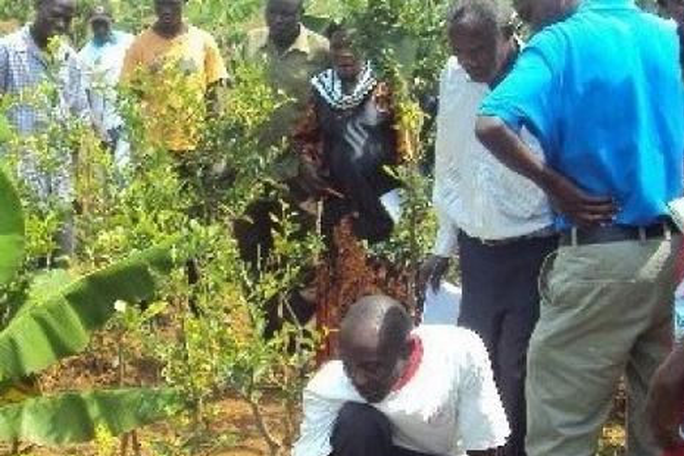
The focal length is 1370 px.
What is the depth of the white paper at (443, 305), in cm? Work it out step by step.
Opposite edges: (443, 281), (443, 324)
True span ≈ 14.5 cm
Apparent span = 324 − 281 = 43 px
Distance from the camera = focal length × true span / apparent span = 1370 × 14.5 / 43 = 462.0 cm
